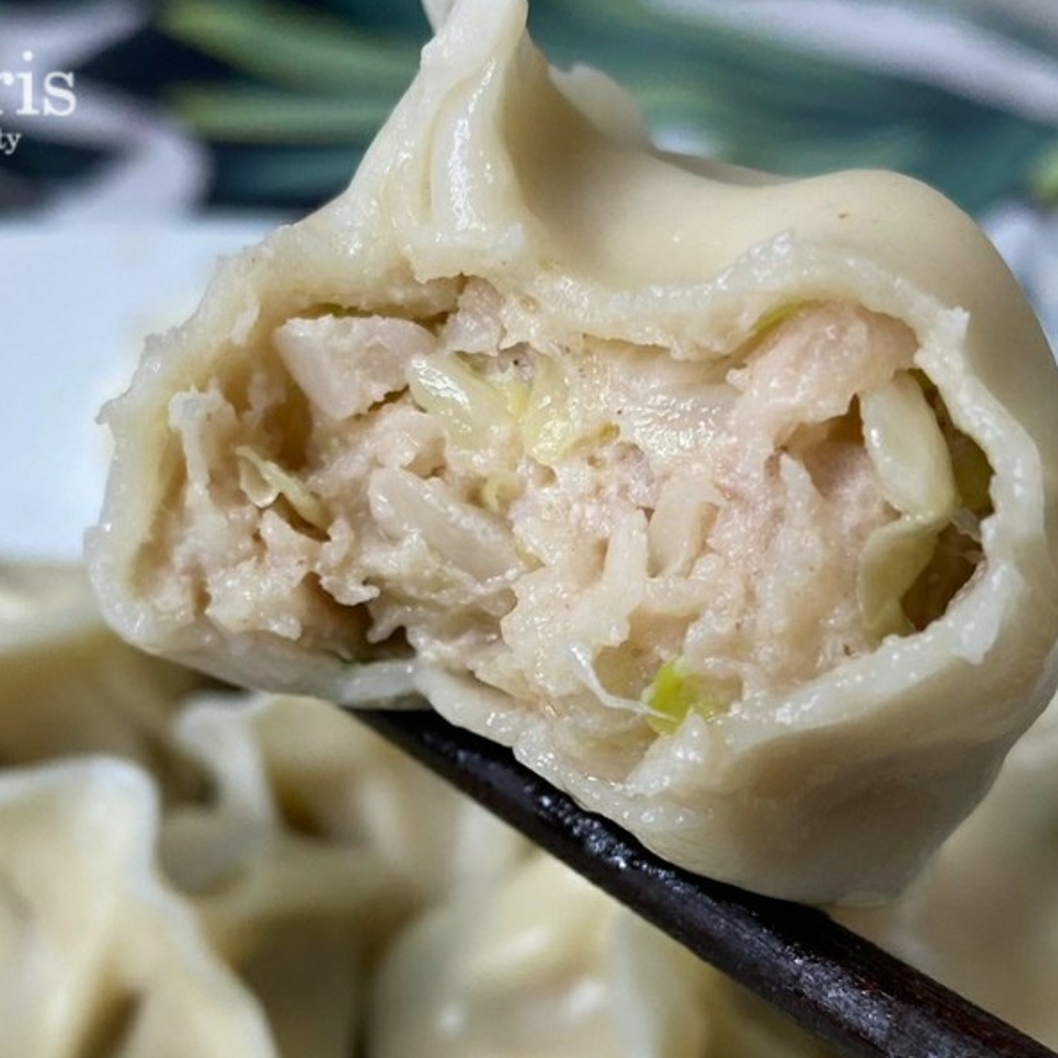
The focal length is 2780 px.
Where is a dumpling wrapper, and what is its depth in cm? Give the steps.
Position in the image: (616, 457)
Edge pixels: (236, 261), (1053, 677)
Size in pixels = √((1053 - 236)² + (677 - 261)²) = 917 px
True size ≈ 3.8 cm
Depth = focal length · true size / size in pixels = 2780 · 3.8 / 917 = 11.5 cm
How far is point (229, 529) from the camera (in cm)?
11.9
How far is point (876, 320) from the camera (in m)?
0.11
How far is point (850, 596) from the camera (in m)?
0.11
